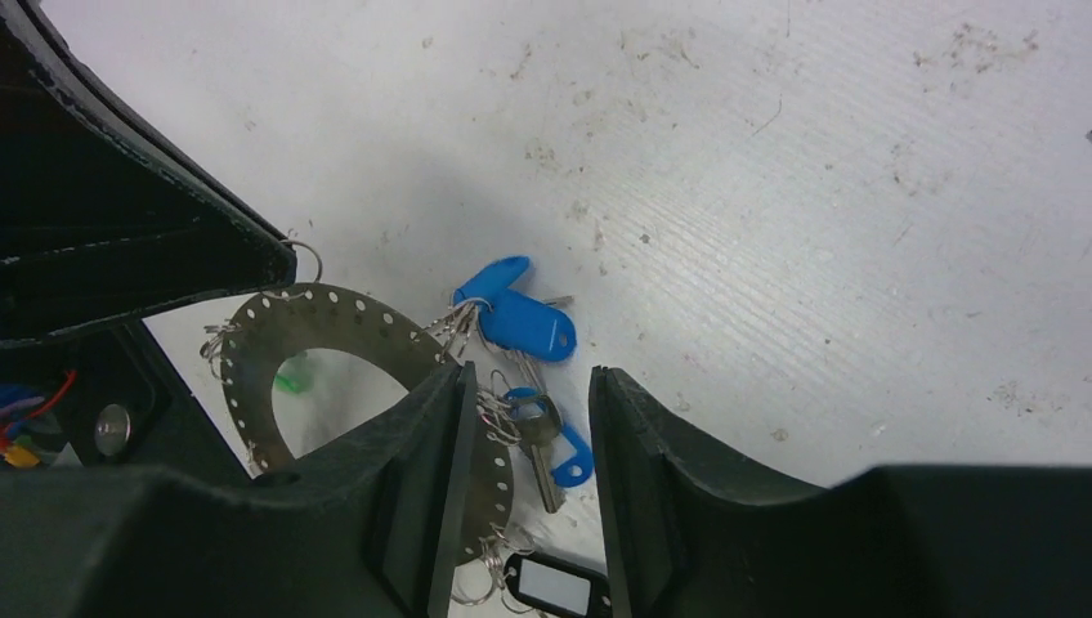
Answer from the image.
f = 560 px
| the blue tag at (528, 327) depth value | 9 in |
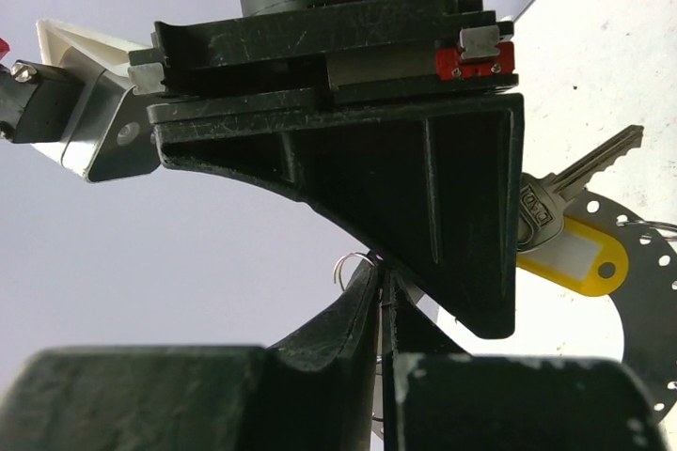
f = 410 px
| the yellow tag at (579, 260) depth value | 5 in |
